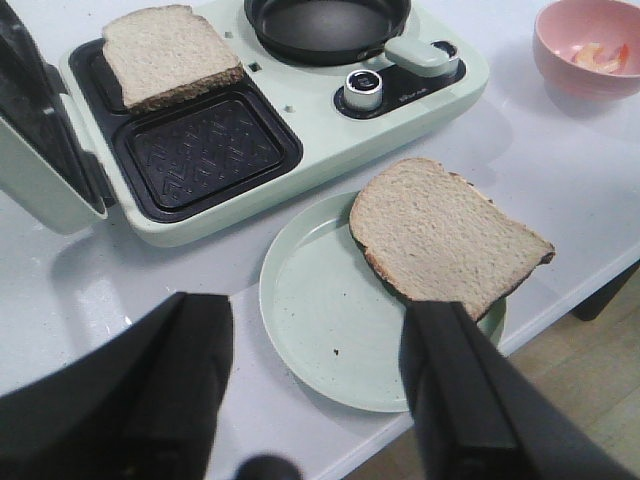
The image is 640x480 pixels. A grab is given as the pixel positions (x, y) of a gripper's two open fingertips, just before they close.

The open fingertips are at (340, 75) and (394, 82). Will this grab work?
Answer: No

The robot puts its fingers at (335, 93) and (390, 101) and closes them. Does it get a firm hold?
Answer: Yes

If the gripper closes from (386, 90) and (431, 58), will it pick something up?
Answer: Yes

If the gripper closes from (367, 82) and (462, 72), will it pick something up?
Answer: Yes

